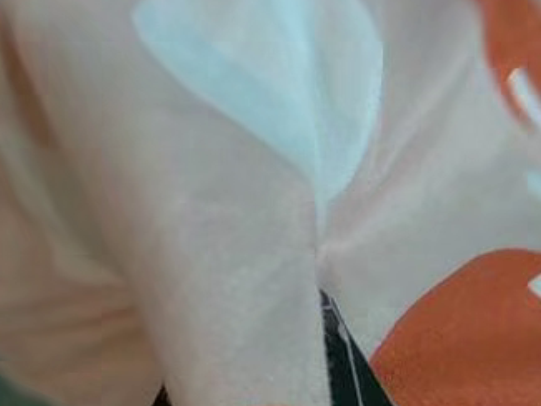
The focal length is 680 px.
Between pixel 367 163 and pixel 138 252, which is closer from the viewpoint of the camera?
pixel 138 252

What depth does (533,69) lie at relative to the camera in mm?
167

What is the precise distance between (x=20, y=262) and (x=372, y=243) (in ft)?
0.212

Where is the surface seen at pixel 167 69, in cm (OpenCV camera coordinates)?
(-1.3, -1.7, 8.6)

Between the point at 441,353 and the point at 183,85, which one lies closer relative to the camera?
the point at 183,85

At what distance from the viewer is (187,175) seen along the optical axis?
0.237 feet

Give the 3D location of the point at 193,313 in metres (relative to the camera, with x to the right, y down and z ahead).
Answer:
(-0.007, 0.011, 0.065)

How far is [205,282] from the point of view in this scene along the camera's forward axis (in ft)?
0.217

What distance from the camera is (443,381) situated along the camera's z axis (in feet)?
0.380

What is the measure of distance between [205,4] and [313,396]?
0.057 meters

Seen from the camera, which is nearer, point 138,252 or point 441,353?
point 138,252

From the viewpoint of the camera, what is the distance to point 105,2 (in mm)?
88

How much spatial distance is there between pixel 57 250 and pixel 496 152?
0.094 metres

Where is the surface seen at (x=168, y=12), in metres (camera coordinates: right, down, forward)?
(-0.014, -0.026, 0.092)

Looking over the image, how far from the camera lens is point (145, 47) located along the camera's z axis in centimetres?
8.4

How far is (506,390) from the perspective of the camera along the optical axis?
0.118m

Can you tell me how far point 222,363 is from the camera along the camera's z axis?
2.48 inches

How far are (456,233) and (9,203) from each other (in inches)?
3.34

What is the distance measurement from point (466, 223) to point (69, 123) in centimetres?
8.8

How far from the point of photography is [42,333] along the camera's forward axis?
0.422 feet

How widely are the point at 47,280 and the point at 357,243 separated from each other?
0.187 feet
